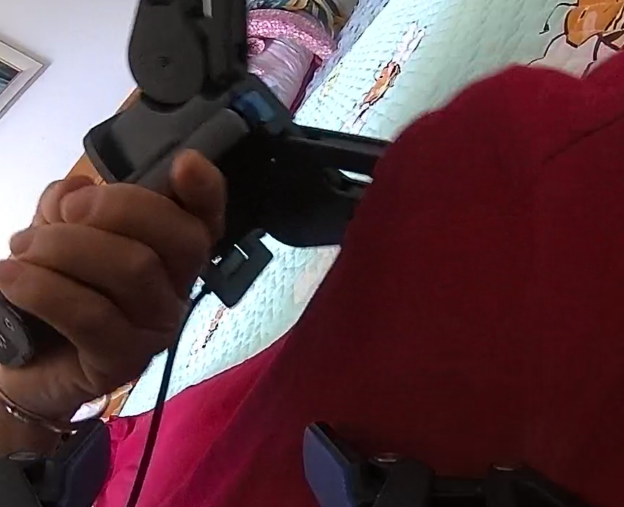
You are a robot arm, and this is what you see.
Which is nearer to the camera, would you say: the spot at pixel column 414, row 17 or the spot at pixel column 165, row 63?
the spot at pixel column 165, row 63

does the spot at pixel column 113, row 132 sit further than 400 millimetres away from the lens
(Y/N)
N

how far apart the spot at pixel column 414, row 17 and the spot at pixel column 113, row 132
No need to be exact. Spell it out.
four hundred forty-three millimetres

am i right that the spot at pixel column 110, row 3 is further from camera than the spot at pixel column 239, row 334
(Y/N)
Y

